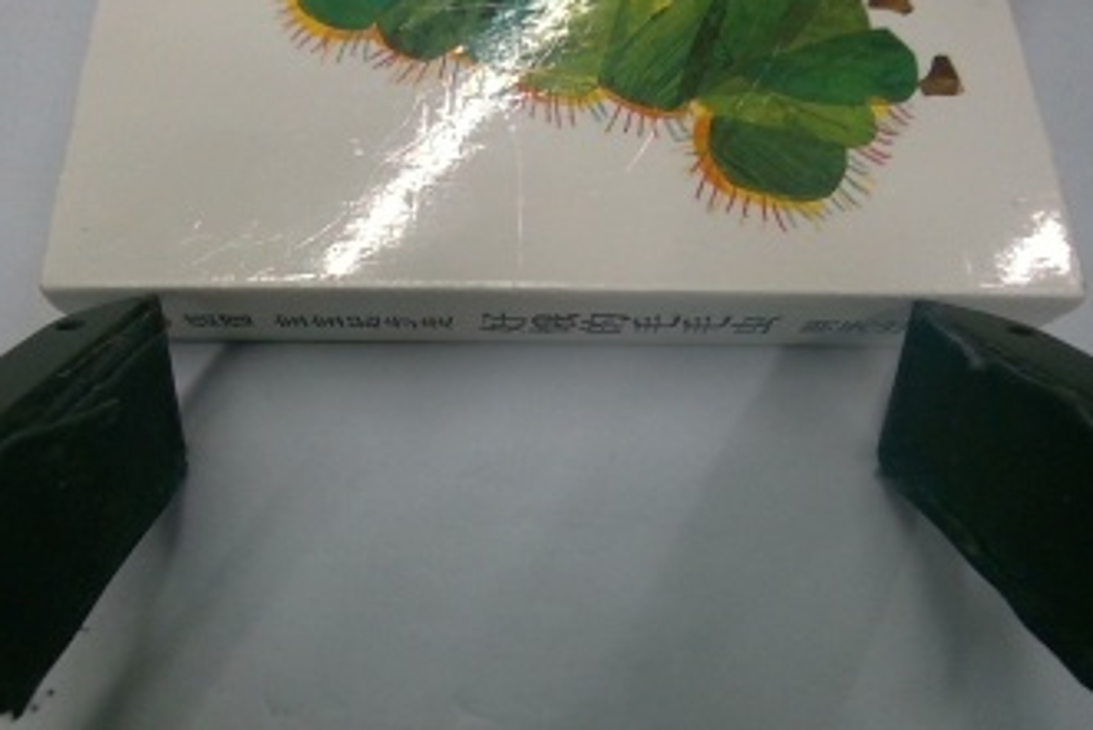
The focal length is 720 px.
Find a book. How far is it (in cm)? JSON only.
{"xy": [563, 137], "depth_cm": 9.1}
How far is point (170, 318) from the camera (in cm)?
8.8
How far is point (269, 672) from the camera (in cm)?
8.2
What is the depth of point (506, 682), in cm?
8.2
